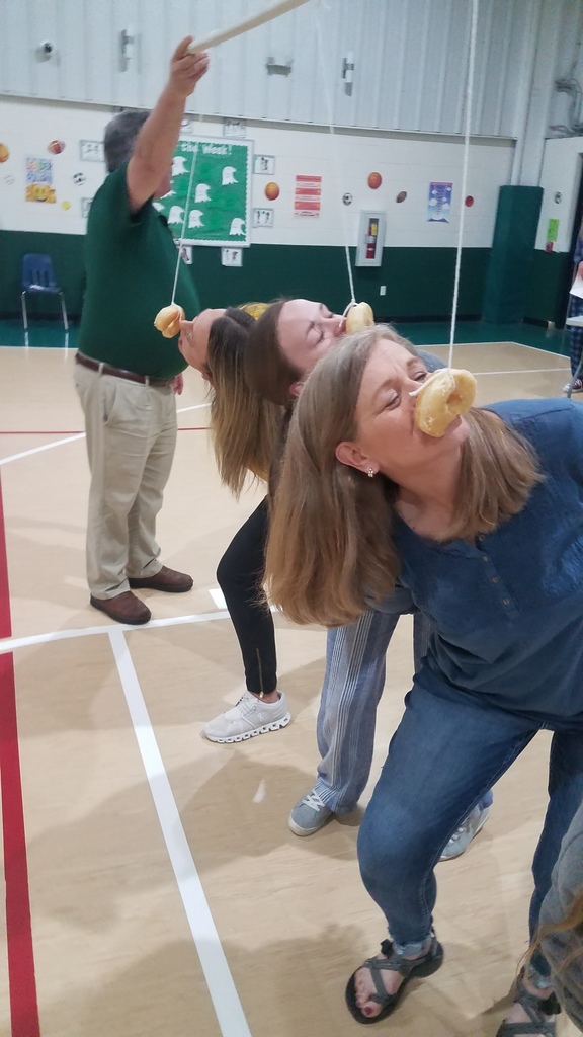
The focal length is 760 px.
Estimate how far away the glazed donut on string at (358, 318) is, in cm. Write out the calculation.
Edge pixels: (360, 302), (360, 332)
Real size ≈ 5.8 cm
Size in the image = 332 − 302 = 30 px
Distance = focal length × real size ÷ size in the image = 760 × 5.8 ÷ 30 = 146.9 cm
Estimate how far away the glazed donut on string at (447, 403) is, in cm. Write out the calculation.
Edge pixels: (470, 372), (416, 427)
Real size ≈ 10.4 cm
Size in the image = √((470 − 416)² + (427 − 372)²) = 77 px
Distance = focal length × real size ÷ size in the image = 760 × 10.4 ÷ 77 = 102.6 cm
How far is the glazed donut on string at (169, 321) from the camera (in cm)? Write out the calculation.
Edge pixels: (172, 303), (172, 338)
Real size ≈ 8.8 cm
Size in the image = 338 − 303 = 35 px
Distance = focal length × real size ÷ size in the image = 760 × 8.8 ÷ 35 = 191.1 cm
